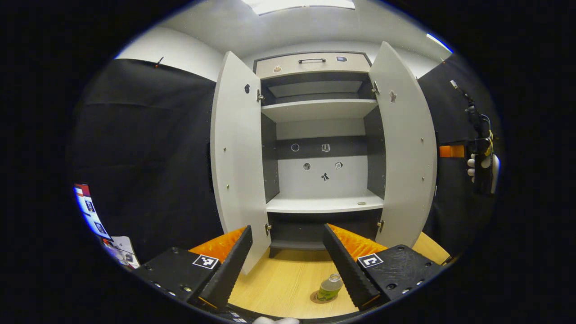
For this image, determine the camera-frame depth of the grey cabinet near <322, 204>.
529 mm
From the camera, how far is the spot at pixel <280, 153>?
753 mm
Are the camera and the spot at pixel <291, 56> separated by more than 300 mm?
yep
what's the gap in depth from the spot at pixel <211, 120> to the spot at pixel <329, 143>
430 mm
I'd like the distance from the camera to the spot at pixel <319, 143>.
709 mm
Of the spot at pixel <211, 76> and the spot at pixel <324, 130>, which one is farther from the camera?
the spot at pixel <211, 76>
